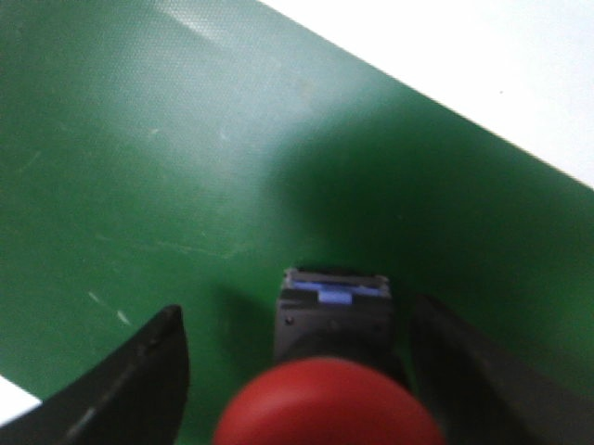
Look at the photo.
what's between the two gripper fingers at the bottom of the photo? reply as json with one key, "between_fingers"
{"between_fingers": "a rounded red thing"}
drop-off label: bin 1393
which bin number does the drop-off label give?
bin 1393
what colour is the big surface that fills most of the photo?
green
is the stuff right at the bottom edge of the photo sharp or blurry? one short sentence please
it's blurry and out of focus.
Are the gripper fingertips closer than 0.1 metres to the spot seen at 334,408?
yes
